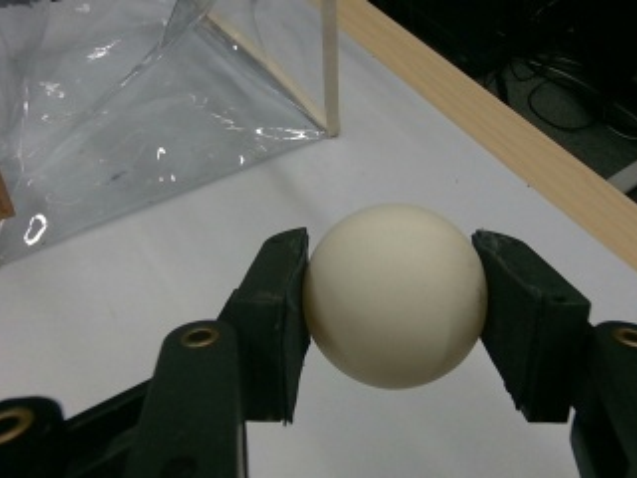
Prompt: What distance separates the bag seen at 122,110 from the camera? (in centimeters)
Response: Looks like 34 centimeters.

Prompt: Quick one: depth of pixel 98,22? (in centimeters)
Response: 41 centimeters, roughly.

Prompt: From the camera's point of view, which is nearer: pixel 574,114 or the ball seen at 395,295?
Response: Closer: the ball seen at 395,295

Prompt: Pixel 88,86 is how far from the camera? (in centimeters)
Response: That's 36 centimeters.

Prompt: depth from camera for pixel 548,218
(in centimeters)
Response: About 31 centimeters.

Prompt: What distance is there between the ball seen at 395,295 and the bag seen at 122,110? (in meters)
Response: About 0.34 meters, straight-line.

